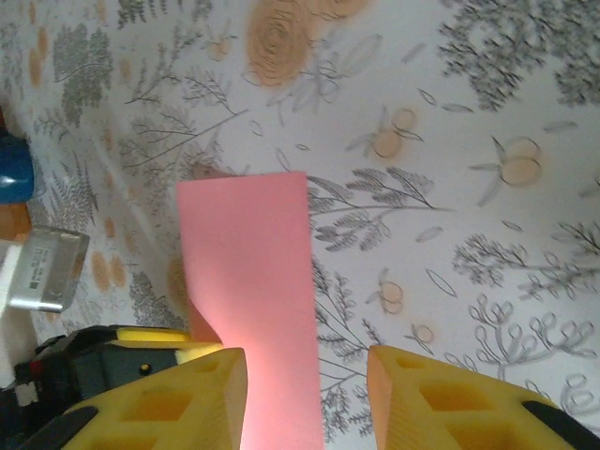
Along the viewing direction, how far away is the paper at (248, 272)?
It's about 208 millimetres away.
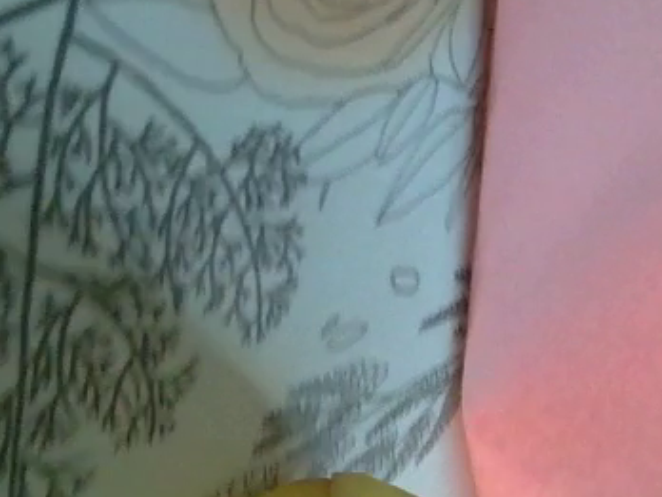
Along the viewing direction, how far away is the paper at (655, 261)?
It's about 131 millimetres away.
